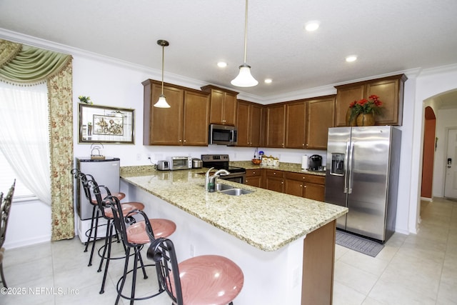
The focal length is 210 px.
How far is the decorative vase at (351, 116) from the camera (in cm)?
348.4
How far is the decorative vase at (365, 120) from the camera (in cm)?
326.6
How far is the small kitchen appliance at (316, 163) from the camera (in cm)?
428.5
